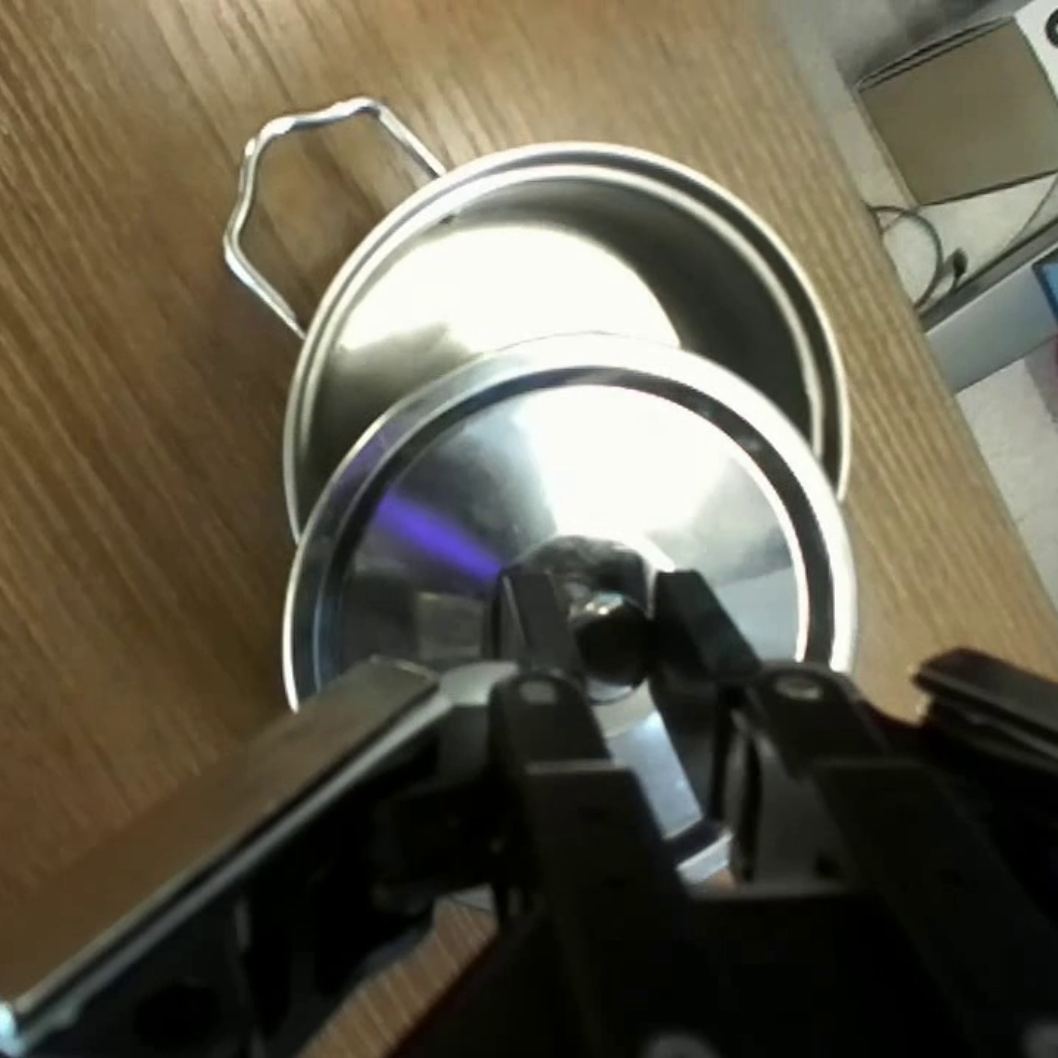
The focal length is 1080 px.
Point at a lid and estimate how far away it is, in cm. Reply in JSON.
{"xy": [584, 460], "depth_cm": 17.9}
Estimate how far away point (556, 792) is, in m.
0.105
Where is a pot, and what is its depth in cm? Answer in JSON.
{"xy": [570, 237], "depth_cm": 20.2}
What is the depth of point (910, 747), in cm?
12.5
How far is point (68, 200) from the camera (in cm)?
19.1
